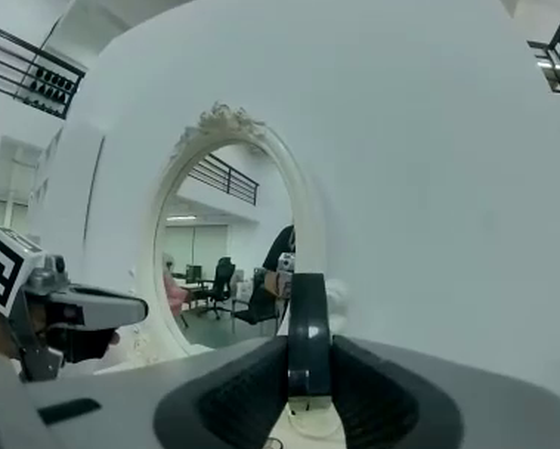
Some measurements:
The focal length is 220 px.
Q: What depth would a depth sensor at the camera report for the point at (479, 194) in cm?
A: 30.8 centimetres
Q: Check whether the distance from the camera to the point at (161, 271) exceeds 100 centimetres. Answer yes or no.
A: no
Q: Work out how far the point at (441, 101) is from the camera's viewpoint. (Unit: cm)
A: 35.5 centimetres
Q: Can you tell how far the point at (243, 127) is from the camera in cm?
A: 50.5 centimetres
